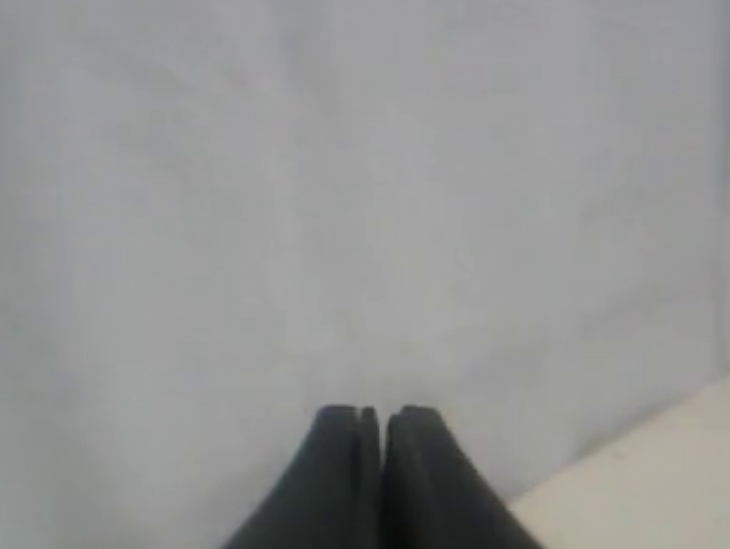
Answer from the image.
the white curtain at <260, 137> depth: 582 millimetres
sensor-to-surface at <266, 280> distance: 595 millimetres
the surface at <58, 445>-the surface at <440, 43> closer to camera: the surface at <58, 445>
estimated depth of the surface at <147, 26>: 532 millimetres
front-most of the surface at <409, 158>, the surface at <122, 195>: the surface at <122, 195>
